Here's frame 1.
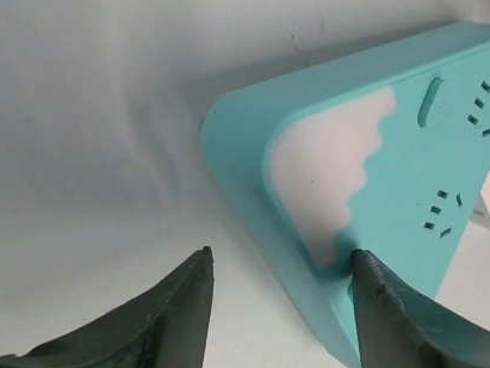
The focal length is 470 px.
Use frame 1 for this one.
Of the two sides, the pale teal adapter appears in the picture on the right.
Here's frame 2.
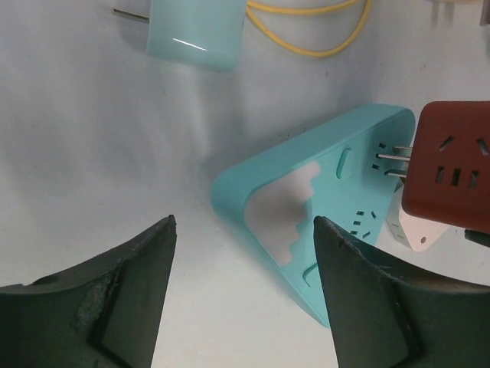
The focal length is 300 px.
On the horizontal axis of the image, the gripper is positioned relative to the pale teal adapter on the left.
